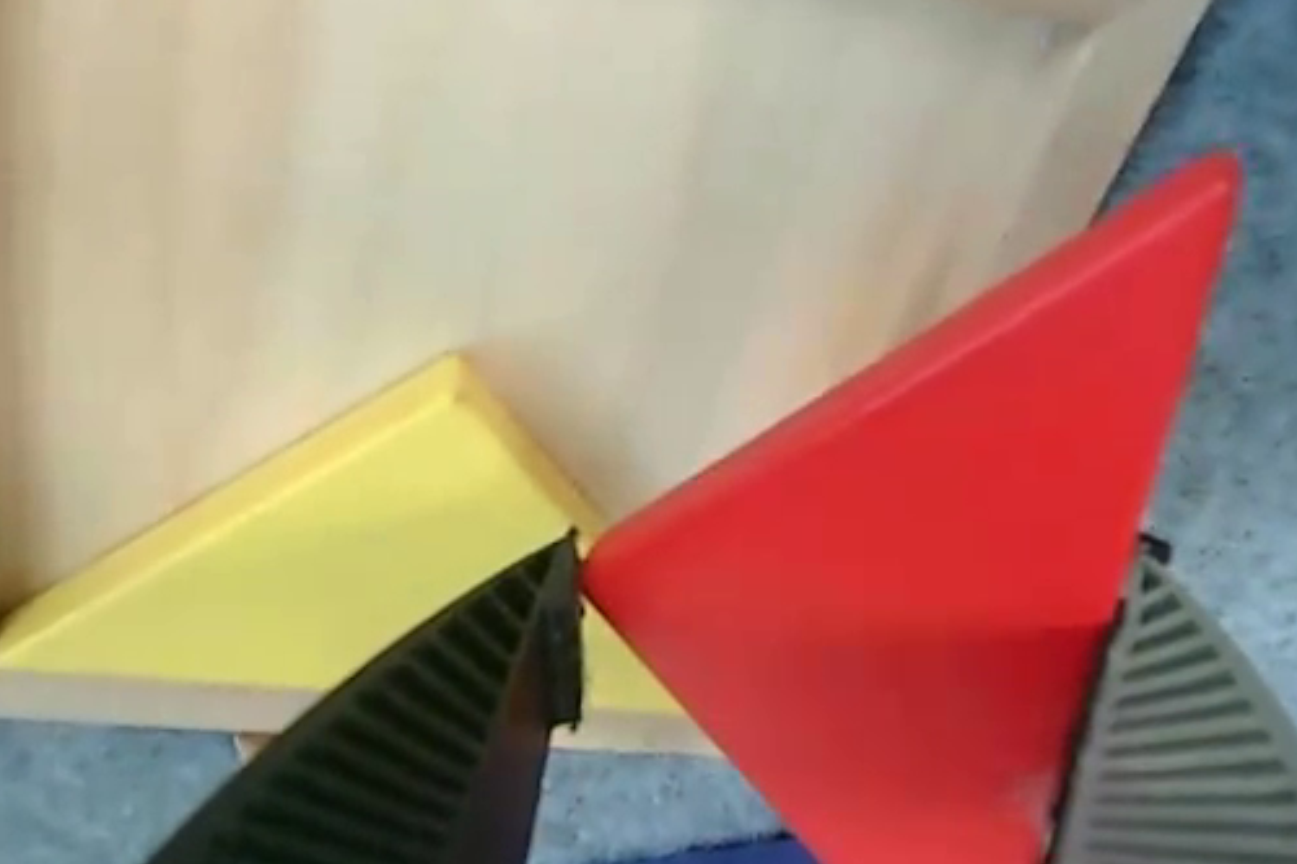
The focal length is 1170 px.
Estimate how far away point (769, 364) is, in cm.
14.0
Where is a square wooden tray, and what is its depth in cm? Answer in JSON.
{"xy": [255, 92], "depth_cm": 11.3}
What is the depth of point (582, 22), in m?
0.113
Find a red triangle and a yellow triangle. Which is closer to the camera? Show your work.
Red triangle: at (872, 598), depth ≈ 10.9 cm
Yellow triangle: at (302, 566), depth ≈ 13.7 cm
Depths: 10.9 < 13.7
Closer: red triangle
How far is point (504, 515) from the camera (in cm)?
13.6
